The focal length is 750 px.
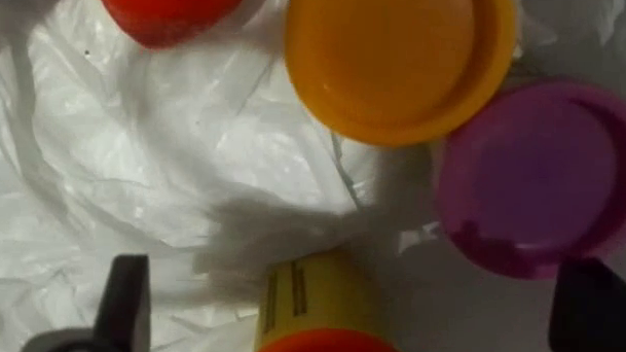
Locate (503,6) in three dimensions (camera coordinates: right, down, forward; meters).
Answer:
(0.041, -0.037, 0.171)

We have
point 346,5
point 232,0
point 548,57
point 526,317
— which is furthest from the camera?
point 526,317

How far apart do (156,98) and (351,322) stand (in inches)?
3.43

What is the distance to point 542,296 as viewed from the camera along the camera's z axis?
0.821 ft

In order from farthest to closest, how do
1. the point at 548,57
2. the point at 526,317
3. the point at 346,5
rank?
the point at 526,317, the point at 548,57, the point at 346,5

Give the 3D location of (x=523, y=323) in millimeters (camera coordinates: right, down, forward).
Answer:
(66, 47, 252)

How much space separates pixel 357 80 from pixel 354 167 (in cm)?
6.1

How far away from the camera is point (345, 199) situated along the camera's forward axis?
0.237 meters

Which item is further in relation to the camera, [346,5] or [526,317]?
[526,317]

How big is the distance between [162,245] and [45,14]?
80 millimetres

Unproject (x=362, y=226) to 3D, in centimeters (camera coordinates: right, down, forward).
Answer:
(1.5, 1.6, 24.2)

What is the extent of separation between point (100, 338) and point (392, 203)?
136mm

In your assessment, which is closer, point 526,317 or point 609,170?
point 609,170

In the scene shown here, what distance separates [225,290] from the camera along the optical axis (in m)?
0.244

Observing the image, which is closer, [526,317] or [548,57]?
[548,57]

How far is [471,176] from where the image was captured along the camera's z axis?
0.188 m

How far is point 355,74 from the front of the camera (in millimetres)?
176

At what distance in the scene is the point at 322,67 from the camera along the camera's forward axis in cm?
17.5

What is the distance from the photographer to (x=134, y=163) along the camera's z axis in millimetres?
230

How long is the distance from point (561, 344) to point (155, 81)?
13.0cm

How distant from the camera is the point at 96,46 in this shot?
0.219 m

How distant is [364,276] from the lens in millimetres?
242

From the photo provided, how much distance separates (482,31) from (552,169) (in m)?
0.039
